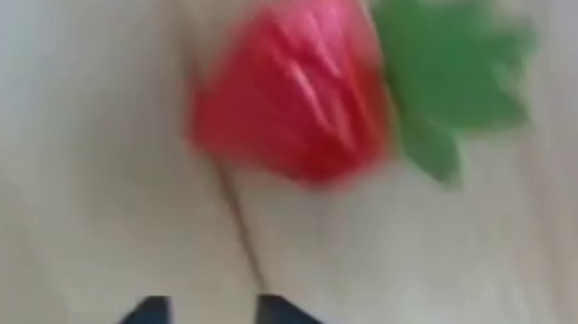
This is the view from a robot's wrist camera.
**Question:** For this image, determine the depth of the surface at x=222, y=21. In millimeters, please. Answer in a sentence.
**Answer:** The z-distance from the camera to the surface at x=222, y=21 is 119 mm.

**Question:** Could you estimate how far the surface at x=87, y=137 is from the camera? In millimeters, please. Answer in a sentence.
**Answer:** The distance from the camera to the surface at x=87, y=137 is 120 mm.

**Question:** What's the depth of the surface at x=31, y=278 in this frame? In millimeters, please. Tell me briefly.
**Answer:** The depth of the surface at x=31, y=278 is 123 mm.

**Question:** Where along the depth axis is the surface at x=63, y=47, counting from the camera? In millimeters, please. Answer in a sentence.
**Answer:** The range from the camera to the surface at x=63, y=47 is 117 mm.

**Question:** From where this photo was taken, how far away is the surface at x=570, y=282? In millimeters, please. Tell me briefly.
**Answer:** The scene depth at the surface at x=570, y=282 is 133 mm.

